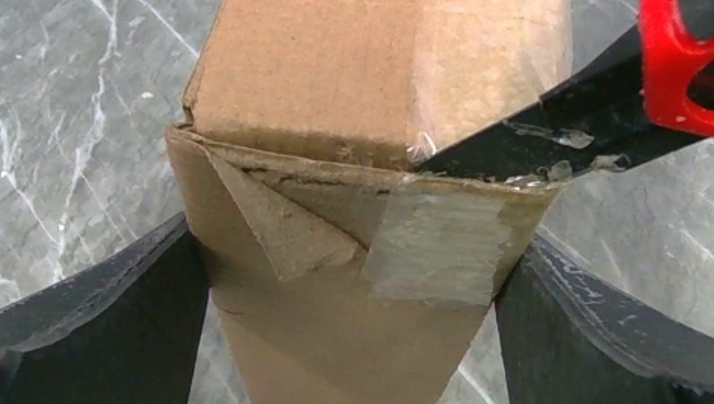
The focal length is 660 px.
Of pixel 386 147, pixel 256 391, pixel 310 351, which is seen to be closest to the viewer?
pixel 386 147

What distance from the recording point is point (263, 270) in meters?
0.13

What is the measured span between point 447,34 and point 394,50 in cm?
1.0

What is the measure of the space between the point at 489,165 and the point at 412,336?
0.214 ft

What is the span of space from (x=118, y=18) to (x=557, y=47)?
30.7 cm

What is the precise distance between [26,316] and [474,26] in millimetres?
82

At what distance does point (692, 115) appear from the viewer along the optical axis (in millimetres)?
79

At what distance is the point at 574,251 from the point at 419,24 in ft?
0.68

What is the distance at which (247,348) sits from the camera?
175 mm

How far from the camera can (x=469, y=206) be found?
0.344 feet

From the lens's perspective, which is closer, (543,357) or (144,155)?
(543,357)

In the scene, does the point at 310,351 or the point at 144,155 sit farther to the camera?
the point at 144,155

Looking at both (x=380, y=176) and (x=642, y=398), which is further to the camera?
(x=380, y=176)

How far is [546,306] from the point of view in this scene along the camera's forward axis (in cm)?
9.9

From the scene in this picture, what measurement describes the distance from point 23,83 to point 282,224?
279mm

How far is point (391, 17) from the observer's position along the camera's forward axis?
0.369ft

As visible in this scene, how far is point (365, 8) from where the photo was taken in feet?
0.37

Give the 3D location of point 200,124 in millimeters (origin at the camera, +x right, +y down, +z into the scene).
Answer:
(-24, -12, 102)

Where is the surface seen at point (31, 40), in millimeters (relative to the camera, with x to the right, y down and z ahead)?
(-174, -87, 348)

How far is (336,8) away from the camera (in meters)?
0.11

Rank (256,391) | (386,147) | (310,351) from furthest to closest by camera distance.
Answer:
(256,391)
(310,351)
(386,147)

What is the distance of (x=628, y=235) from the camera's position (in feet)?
0.98

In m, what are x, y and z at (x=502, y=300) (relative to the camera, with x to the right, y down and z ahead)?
(0.030, 0.020, 0.134)
